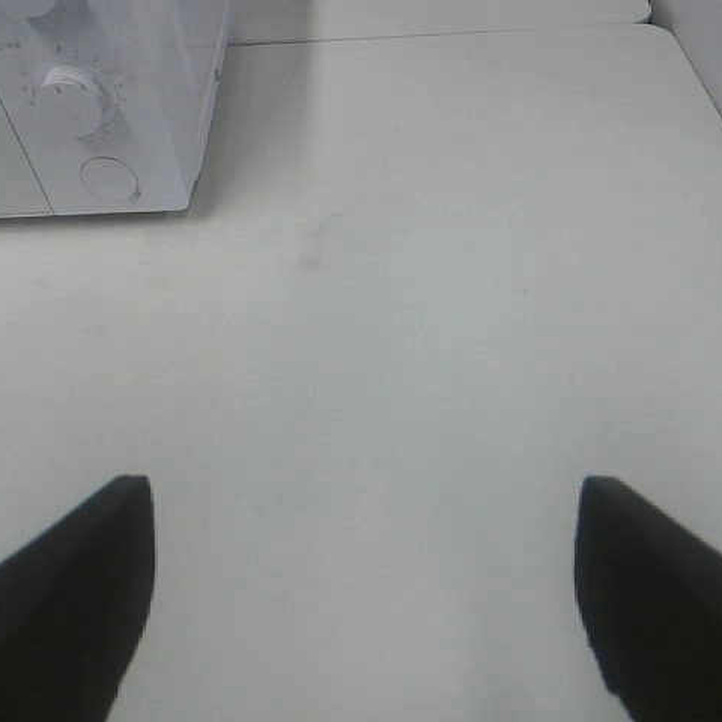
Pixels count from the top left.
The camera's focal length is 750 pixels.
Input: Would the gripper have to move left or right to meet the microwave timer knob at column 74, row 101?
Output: left
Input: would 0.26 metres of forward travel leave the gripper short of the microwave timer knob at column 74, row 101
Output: yes
